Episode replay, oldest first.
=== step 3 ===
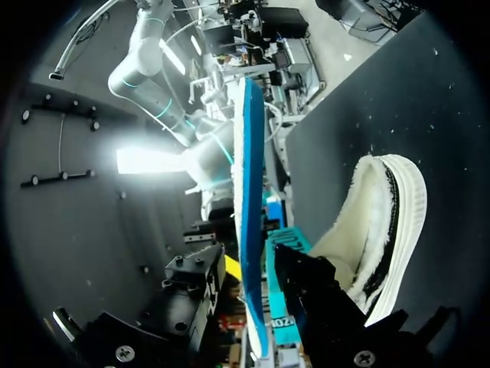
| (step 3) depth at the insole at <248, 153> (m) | 0.07 |
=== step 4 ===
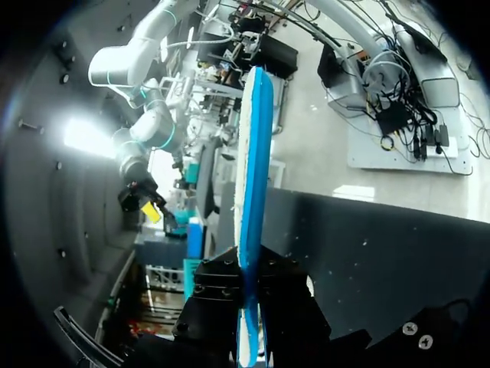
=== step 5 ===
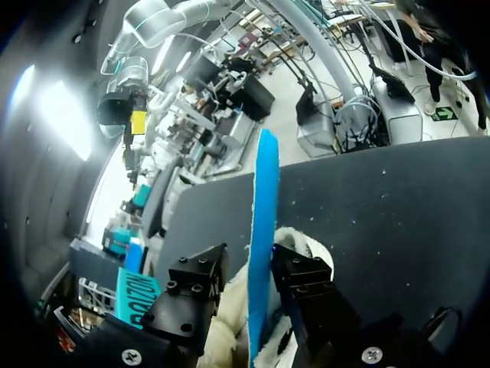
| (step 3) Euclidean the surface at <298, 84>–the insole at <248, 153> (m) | 2.35 |
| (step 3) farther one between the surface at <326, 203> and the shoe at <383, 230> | surface at <326, 203> |
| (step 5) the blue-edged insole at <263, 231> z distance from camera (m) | 0.11 |
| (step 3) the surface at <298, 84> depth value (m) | 1.83 |
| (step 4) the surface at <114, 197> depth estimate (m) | 3.22 |
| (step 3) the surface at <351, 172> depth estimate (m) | 0.21 |
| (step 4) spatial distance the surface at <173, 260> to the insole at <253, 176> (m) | 2.24 |
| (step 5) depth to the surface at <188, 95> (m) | 2.02 |
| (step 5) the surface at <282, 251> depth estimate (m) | 0.10 |
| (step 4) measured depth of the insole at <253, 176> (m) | 0.07 |
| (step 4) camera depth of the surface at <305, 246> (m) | 0.23 |
